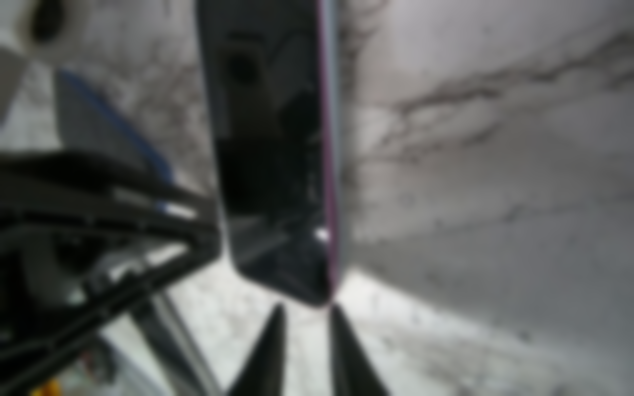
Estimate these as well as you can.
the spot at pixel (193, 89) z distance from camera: 5.3 inches.
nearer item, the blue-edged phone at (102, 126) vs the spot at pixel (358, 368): The spot at pixel (358, 368).
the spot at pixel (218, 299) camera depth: 6.8 inches.
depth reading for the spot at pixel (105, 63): 6.7 inches.
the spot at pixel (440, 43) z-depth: 3.0 inches.
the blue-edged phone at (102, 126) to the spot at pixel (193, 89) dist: 3.9 inches.
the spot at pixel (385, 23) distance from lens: 3.3 inches.
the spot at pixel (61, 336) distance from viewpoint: 3.2 inches.
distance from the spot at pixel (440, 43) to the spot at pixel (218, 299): 7.7 inches.
